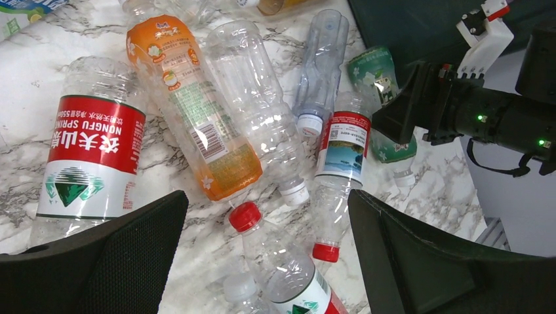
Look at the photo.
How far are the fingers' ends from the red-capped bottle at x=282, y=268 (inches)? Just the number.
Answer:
7
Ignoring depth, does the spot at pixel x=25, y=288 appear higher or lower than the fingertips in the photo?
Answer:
lower
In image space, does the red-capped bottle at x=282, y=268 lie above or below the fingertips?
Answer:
below
